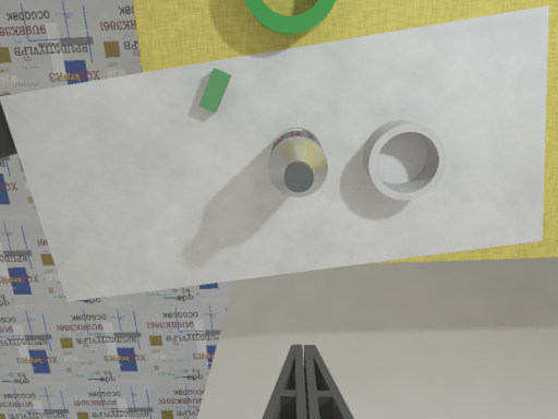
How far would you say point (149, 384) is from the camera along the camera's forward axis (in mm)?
1767

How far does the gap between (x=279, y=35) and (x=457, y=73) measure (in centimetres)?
22.7

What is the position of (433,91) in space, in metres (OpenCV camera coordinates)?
(0.196, -0.150, 0.547)

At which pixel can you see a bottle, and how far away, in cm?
[298, 163], 42.7 cm

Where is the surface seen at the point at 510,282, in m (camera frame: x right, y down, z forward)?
(0.679, 0.213, 1.265)

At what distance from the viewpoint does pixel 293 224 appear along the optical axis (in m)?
0.605

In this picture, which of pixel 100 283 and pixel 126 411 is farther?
pixel 126 411

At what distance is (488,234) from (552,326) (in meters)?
0.624

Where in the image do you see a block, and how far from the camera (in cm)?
(215, 90), 53.3 cm

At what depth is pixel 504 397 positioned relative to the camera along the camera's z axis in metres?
0.827

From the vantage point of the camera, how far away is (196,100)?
0.558m

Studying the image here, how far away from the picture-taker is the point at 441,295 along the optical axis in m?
1.211

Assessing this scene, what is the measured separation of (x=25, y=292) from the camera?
5.432 ft

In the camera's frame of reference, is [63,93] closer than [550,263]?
Yes

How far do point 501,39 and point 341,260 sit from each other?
0.346 m

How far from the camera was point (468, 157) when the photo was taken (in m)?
0.571

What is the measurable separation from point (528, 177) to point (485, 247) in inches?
4.30

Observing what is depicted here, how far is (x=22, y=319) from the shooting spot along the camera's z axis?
1.690 m
